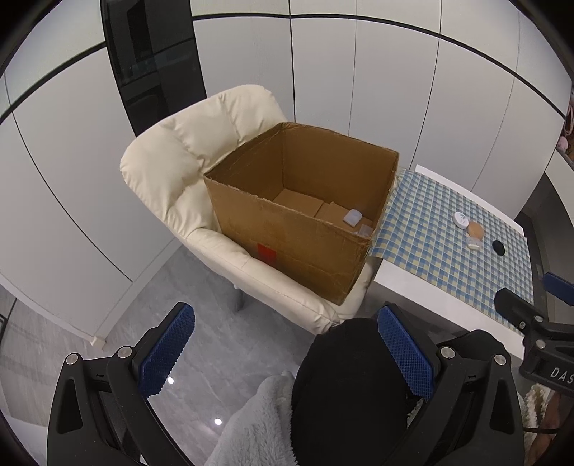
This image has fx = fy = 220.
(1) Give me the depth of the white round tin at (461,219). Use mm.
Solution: Close to 493 mm.
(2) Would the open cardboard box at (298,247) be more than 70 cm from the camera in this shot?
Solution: no
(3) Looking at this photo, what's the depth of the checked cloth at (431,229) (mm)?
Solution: It's roughly 494 mm from the lens.
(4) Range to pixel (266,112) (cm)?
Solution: Somewhere near 57.3 cm.
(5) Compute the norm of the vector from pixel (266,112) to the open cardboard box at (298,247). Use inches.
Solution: I'd say 18.1 in.
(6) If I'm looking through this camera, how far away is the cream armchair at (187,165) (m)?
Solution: Roughly 0.447 m from the viewpoint.
